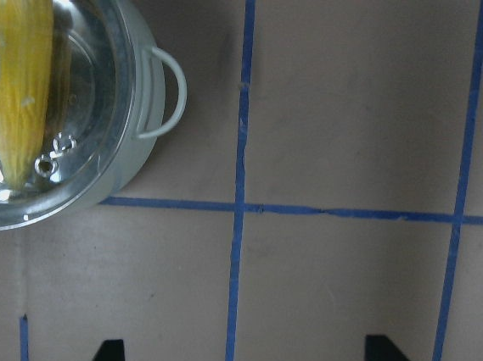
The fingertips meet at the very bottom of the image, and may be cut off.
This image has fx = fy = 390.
For a student exercise: find the displacement, in the gripper frame, from the fingertips to the corn @ (19, 23).
Answer:
Left 17 centimetres, then up 19 centimetres, then forward 19 centimetres.
Which direction, left or right, aligns the end effector with the lid @ (36, 72)?
Answer:
Left.
On the wrist camera, does the arm need to shift up or down to be pointed dead at the lid @ (36, 72)?
Answer:
Up.
How far in front of the tool tip does the lid @ (36, 72) sit along the approach axis, ignoring sideways offset?
Answer:
Approximately 20 centimetres.
